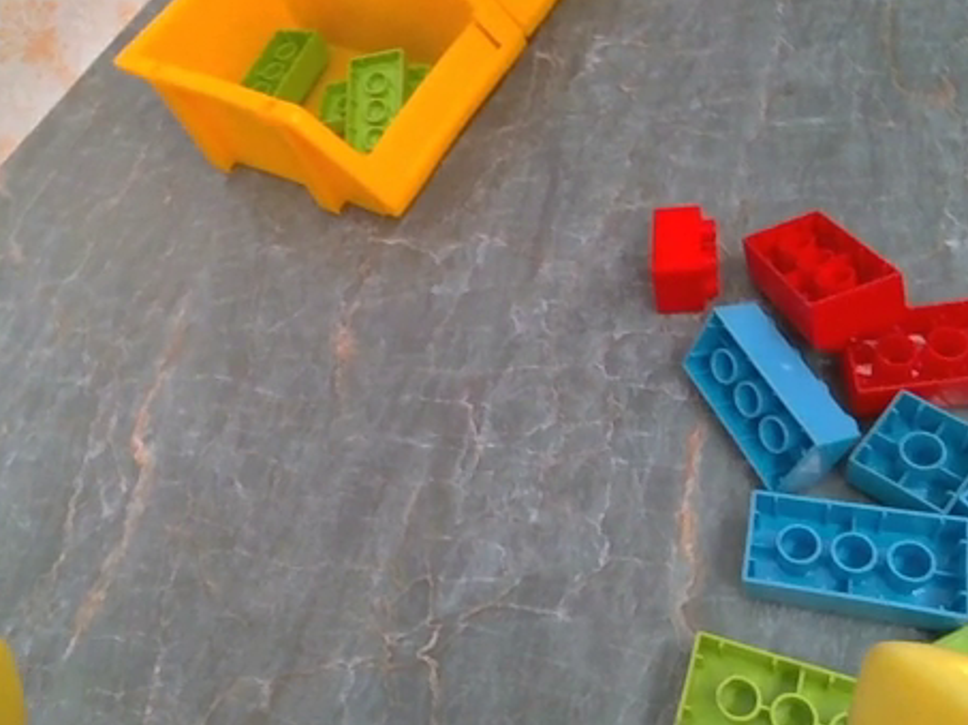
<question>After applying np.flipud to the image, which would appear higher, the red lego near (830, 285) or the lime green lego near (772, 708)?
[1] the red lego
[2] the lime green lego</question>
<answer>[2]</answer>
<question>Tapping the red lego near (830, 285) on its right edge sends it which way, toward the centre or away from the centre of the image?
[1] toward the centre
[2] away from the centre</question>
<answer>[1]</answer>
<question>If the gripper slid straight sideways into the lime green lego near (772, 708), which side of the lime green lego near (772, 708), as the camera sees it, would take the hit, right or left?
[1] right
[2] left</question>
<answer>[2]</answer>
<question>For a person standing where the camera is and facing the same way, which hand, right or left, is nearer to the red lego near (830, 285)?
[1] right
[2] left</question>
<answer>[1]</answer>
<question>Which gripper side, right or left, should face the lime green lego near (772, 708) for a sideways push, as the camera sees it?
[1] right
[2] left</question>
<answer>[1]</answer>
